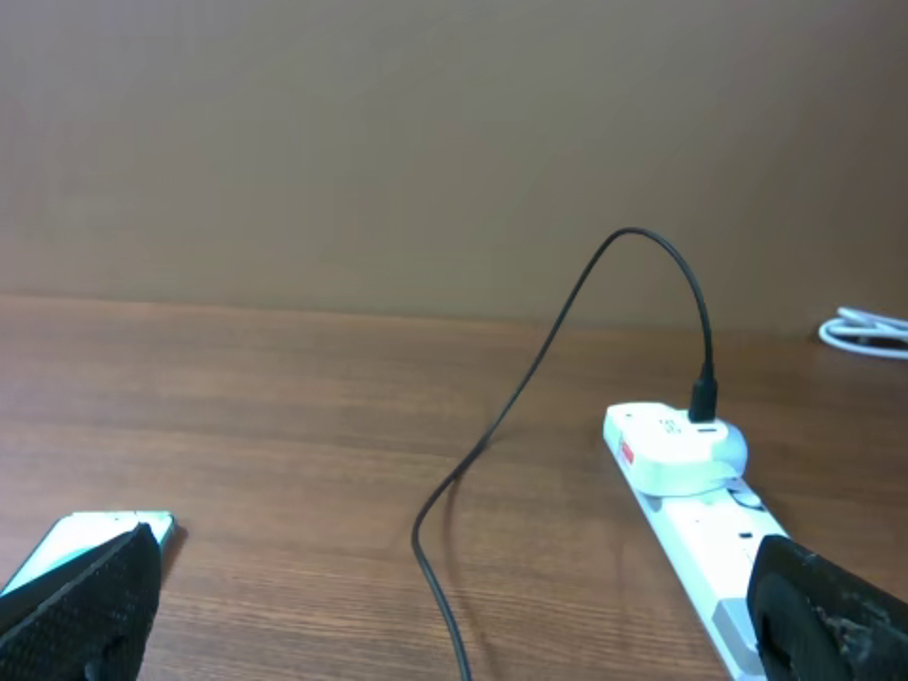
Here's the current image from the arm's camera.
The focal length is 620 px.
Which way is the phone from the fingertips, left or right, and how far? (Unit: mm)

left: 212 millimeters

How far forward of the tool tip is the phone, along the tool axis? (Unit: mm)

roughly 193 millimeters

